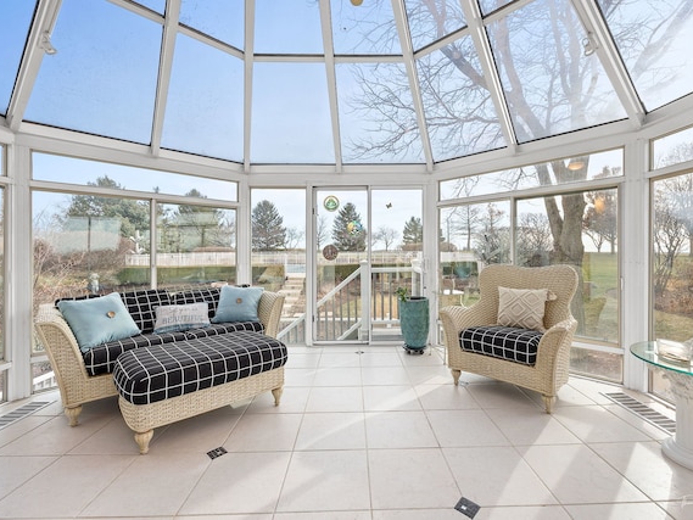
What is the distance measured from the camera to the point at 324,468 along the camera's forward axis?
2045 millimetres

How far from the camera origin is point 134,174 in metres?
3.85

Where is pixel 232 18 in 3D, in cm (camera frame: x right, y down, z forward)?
(-115, -244, 338)

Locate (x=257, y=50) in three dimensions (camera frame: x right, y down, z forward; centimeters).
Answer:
(-98, -232, 369)

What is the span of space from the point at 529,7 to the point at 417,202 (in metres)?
2.37

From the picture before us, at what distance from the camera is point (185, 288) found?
4221mm

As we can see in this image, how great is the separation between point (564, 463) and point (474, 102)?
11.8 feet

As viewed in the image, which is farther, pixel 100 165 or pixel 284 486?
pixel 100 165

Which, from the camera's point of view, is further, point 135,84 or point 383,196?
point 383,196

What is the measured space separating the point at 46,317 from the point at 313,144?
3297 millimetres

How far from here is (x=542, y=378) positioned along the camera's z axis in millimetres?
2674

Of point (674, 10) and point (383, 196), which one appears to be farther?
point (383, 196)

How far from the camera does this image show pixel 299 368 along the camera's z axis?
3839 mm

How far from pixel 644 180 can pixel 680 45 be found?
107cm

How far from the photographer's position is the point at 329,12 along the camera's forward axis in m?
3.38

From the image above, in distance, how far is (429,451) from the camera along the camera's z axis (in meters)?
2.19

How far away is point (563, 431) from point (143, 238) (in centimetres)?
450

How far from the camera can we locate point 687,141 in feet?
8.75

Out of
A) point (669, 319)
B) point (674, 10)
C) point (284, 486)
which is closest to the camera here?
point (284, 486)

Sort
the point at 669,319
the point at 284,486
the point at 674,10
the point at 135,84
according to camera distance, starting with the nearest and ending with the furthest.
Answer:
the point at 284,486
the point at 674,10
the point at 669,319
the point at 135,84

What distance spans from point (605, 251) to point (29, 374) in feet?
18.8

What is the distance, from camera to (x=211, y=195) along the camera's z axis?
4406mm

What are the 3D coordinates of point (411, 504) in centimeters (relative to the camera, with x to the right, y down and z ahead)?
(34, 128, 173)
